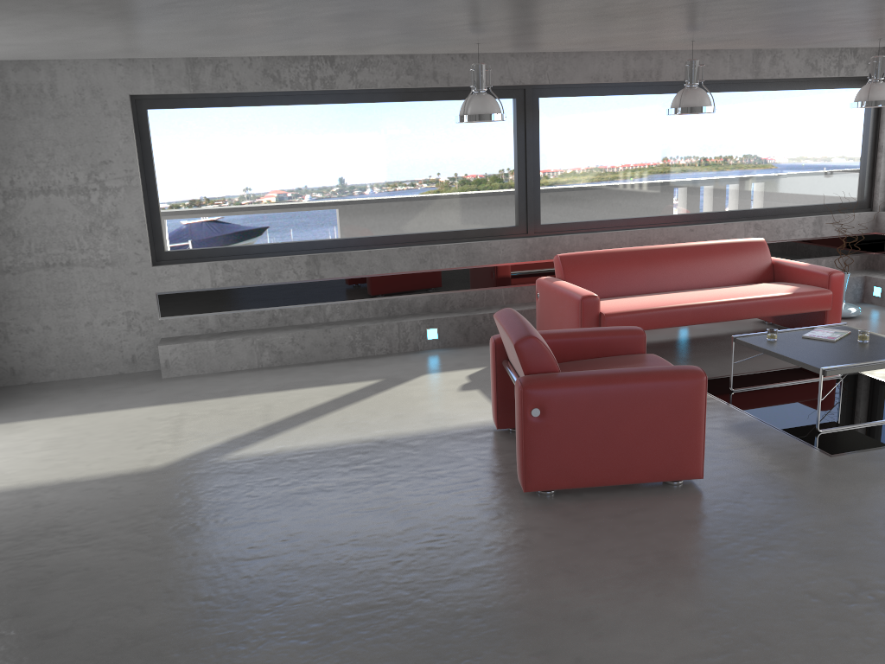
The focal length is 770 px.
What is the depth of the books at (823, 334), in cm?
569.6
